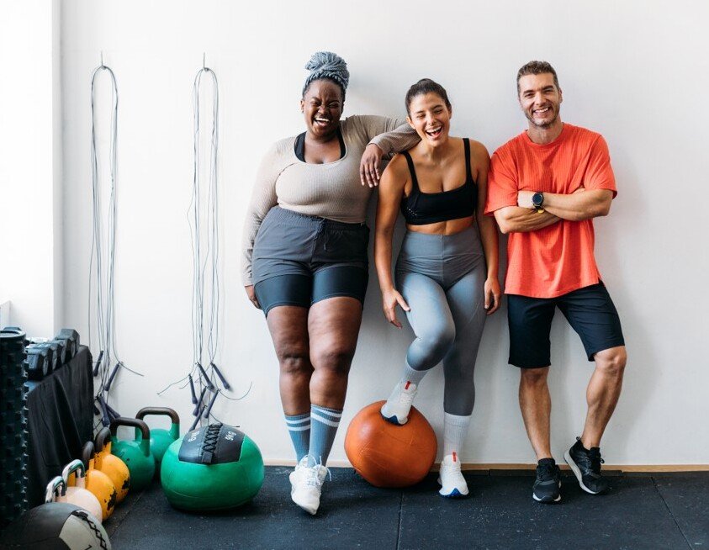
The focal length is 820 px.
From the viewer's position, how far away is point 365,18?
11.1 feet

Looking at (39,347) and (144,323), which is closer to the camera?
(39,347)

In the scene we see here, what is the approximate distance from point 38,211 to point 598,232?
236cm

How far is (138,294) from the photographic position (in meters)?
3.59

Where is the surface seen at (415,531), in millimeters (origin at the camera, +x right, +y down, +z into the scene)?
(220, 919, 2941)

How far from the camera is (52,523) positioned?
226cm

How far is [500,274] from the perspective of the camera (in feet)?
11.4

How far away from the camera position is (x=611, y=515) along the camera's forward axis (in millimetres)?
3064

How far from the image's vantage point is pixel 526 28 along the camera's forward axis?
3357mm

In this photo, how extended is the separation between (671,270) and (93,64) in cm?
259

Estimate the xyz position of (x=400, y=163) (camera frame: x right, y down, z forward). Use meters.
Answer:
(0.18, -0.44, 3.25)

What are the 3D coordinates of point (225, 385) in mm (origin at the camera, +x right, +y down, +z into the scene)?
(-564, 484, 3602)

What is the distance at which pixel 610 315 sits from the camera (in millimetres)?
3250

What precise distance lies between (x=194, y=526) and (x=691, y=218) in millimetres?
2328

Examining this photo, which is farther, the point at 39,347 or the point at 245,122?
the point at 245,122

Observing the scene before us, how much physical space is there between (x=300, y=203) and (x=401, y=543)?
1322mm

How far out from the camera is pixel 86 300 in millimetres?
3617

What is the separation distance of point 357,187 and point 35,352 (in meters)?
1.33

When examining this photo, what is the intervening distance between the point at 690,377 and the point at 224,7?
8.20ft

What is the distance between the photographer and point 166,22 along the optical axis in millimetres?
3457

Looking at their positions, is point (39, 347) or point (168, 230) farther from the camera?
point (168, 230)
